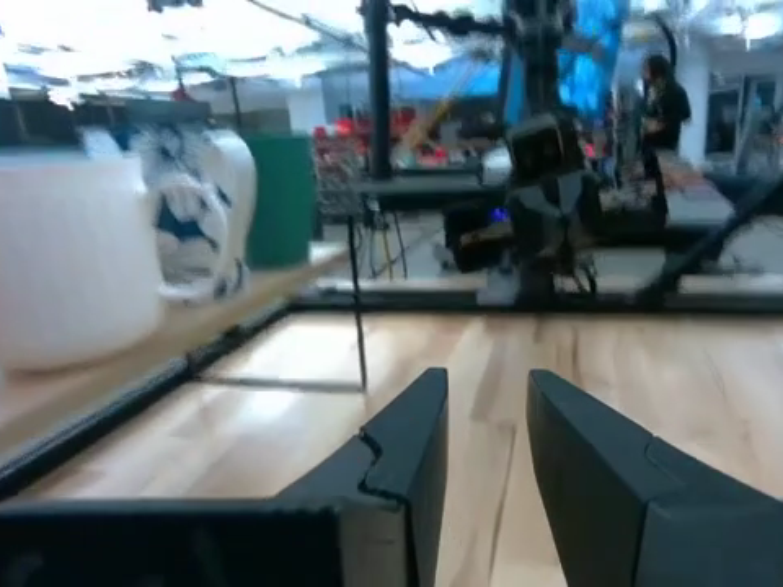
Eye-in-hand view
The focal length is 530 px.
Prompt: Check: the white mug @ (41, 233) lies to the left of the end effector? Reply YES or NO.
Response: YES

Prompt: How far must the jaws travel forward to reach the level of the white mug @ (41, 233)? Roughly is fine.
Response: Around 0.11 meters

